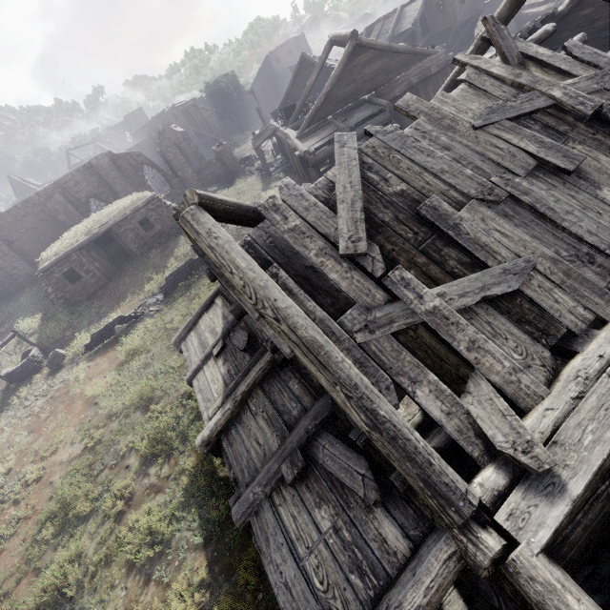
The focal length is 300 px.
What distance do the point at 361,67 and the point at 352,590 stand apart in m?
19.7

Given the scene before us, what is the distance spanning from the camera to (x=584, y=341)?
365 cm

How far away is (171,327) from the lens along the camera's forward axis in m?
15.1

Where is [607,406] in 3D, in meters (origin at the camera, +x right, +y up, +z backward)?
(3.11, -1.04, -3.14)

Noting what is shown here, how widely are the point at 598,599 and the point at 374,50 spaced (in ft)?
66.1

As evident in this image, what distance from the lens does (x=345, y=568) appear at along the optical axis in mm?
3555

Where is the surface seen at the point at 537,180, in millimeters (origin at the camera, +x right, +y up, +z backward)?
(3448, 1848, -4531)

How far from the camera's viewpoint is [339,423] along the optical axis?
183 inches

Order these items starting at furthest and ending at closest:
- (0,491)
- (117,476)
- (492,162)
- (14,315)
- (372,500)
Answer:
(14,315), (0,491), (117,476), (492,162), (372,500)

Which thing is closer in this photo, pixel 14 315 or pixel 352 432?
pixel 352 432

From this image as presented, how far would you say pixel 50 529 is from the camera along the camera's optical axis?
363 inches

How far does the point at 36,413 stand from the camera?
46.0ft

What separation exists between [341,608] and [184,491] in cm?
697

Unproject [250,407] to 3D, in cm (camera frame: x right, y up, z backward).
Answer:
(-107, -200, -596)

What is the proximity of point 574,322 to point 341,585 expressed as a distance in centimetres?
415

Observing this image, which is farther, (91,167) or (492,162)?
(91,167)

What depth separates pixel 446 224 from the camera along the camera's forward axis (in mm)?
4293

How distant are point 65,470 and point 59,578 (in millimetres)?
4000

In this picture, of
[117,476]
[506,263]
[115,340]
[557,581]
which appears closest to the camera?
[557,581]

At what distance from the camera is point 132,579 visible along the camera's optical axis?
7.55 m

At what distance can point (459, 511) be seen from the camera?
9.68 feet

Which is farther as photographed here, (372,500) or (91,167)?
(91,167)

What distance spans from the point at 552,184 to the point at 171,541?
36.6 ft
